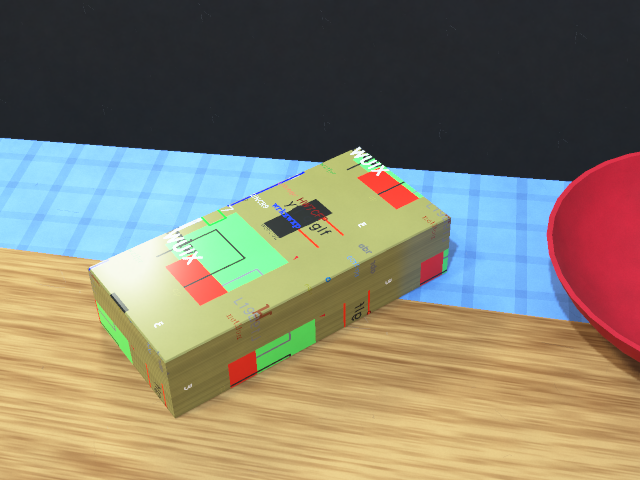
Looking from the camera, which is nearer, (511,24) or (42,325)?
(42,325)

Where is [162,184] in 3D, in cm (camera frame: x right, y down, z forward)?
(-10.3, -3.6, 66.8)

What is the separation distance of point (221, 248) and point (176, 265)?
0.027m

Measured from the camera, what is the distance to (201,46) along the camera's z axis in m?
0.845

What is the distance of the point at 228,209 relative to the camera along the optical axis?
57.9cm

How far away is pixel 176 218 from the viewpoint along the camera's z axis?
64.2cm

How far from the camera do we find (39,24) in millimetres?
856

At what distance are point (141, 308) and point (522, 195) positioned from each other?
0.868 ft

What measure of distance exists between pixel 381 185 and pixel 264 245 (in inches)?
3.29

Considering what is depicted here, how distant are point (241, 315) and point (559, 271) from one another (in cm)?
16.5

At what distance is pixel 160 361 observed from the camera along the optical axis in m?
0.498

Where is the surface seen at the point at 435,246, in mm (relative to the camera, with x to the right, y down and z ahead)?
(65, 4, 576)

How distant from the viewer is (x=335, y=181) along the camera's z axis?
0.596 m

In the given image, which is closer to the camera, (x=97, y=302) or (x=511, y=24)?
(x=97, y=302)

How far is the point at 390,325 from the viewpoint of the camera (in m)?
0.567

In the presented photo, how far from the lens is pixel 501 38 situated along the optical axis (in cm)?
79.8

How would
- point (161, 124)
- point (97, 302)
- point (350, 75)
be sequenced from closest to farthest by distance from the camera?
point (97, 302)
point (350, 75)
point (161, 124)
